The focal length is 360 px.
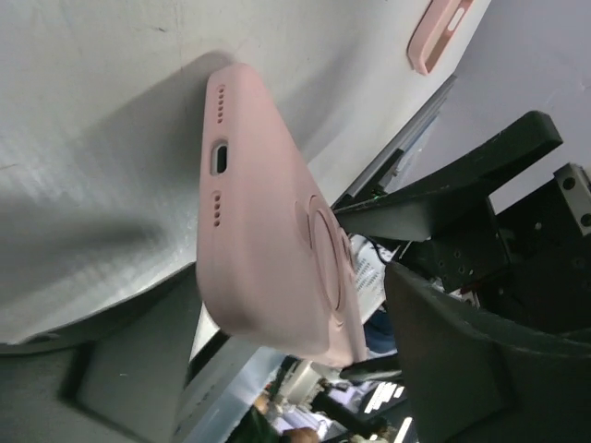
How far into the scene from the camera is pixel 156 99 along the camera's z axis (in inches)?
3.71

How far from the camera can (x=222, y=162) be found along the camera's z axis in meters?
0.09

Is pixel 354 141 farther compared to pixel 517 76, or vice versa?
pixel 517 76

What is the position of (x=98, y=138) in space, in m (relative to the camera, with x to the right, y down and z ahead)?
(-0.048, -0.021, 0.086)

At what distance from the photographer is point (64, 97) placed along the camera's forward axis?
0.07m

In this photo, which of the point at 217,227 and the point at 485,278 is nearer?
the point at 217,227

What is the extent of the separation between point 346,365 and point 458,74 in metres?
0.58

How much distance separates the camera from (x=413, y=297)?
11.0 cm

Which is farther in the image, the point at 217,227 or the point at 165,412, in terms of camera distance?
the point at 165,412

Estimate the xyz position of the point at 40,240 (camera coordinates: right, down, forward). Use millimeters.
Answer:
(-64, 3, 89)

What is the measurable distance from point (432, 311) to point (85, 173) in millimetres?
94

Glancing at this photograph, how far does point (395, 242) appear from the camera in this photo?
438 mm

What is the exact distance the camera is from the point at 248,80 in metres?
0.11

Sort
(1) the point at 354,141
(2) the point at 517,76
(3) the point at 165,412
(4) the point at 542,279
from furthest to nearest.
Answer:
(2) the point at 517,76 > (1) the point at 354,141 > (4) the point at 542,279 > (3) the point at 165,412

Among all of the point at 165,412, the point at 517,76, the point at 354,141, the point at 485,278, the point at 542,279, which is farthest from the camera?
the point at 517,76

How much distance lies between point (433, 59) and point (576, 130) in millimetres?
379

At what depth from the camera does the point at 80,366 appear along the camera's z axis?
64mm

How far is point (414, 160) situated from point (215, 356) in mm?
545

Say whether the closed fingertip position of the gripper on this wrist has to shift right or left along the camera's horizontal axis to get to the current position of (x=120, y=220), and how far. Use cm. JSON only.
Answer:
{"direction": "left", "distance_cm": 5.2}

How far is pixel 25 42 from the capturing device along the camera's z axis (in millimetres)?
62

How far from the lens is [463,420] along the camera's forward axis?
0.08 m

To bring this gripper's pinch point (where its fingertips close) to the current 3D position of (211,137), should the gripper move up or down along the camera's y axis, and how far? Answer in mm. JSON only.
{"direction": "up", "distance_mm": 41}

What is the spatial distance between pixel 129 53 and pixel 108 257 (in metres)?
0.06

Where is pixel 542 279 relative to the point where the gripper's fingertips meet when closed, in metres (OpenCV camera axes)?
(0.121, 0.008, 0.025)

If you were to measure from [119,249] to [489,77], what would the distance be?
624 mm

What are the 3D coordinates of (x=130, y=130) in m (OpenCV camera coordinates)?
(-0.043, -0.025, 0.093)

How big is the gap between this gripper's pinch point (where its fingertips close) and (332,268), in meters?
0.02
